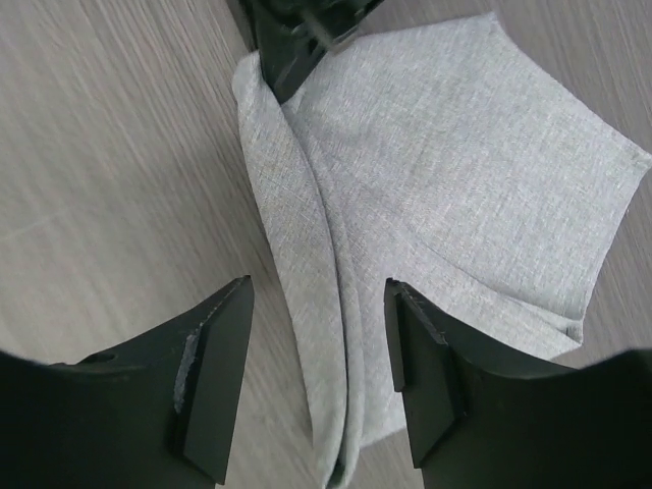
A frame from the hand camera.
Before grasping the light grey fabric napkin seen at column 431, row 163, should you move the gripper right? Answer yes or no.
yes

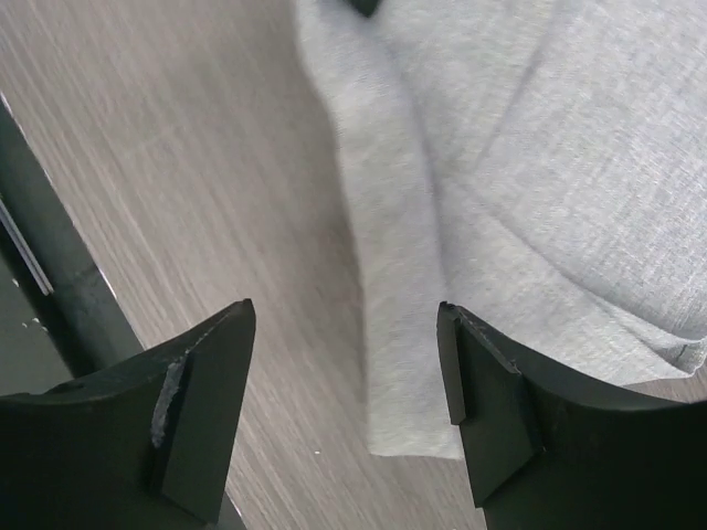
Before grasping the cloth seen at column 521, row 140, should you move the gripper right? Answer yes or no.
yes

